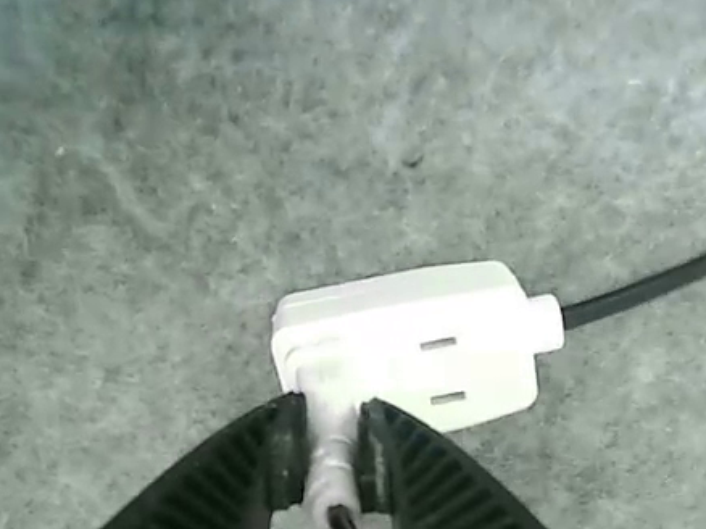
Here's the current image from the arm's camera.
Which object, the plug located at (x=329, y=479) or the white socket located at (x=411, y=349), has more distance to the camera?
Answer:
The white socket
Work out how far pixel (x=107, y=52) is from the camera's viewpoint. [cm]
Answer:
13.1 cm
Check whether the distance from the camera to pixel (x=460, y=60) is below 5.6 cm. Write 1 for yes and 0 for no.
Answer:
0
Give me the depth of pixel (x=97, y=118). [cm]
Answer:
13.5 cm
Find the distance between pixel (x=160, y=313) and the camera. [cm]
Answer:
14.9 cm
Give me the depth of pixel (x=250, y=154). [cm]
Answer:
13.8 cm
